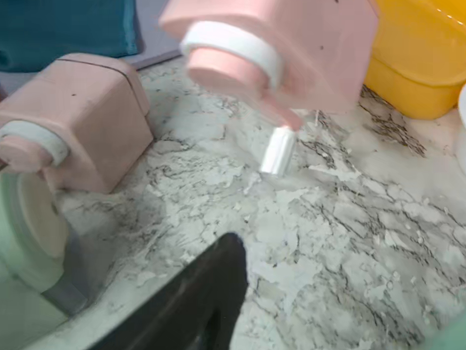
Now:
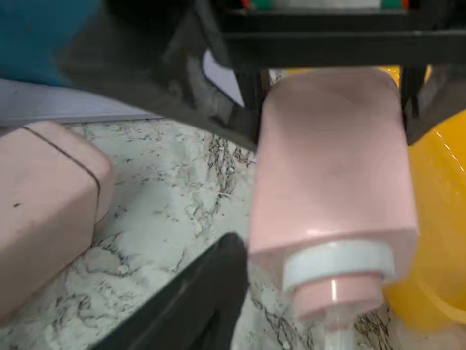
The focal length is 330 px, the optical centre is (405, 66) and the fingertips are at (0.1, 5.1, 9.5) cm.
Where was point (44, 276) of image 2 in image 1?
[128, 156]
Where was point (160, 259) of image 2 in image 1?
[209, 135]
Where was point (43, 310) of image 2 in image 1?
[140, 179]
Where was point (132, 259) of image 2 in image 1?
[188, 140]
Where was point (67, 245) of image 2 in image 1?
[131, 130]
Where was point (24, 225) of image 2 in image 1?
[86, 104]
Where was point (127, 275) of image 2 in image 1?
[189, 149]
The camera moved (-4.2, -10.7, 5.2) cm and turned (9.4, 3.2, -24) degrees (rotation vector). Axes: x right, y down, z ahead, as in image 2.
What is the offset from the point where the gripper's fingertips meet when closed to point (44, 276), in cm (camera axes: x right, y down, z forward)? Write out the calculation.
Same point in image 1: (128, 156)
Lens distortion: small
Without the rotation = (128, 156) rotated by (-9.4, -3.2, 24) degrees = (60, 84)
Shift in y = 84 - 276 = -192 px
Pixels from centre = 84 - 66 = 18 px
Depth = (focal length × move down - pixels from centre × move ahead) / shift = (330 × (-10.7) - 18 × 5.2) / (-192) = (-3531 - 93.6) / (-192) = -3624.6 / (-192) = 18.9 cm
Right of the camera ≈ -20.7 cm
Down from the camera ≈ 11.3 cm
From the fingertips = (right, down, depth) - fingertips = (-20.7, 11.3, 18.9) - (0.1, 5.1, 9.5) = (-20.8, 6.2, 9.4) cm
Between the fingers? no
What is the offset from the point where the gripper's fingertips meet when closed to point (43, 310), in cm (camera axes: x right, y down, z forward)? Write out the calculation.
Same point in image 1: (140, 179)
Lens distortion: small
Without the rotation = (140, 179) rotated by (-9.4, -3.2, 24) degrees = (58, 112)
Shift in y = 112 - 310 = -198 px
Pixels from centre = 112 - 66 = 46 px
Depth = (focal length × move down - pixels from centre × move ahead) / shift = (330 × (-10.7) - 46 × 5.2) / (-198) = (-3531 - 239.2) / (-198) = -3770.2 / (-198) = 19.0 cm
Right of the camera ≈ -20.8 cm
Down from the camera ≈ 13.2 cm
From the fingertips = (right, down, depth) - fingertips = (-20.8, 13.2, 19.0) - (0.1, 5.1, 9.5) = (-20.9, 8.1, 9.5) cm
Between the fingers? no
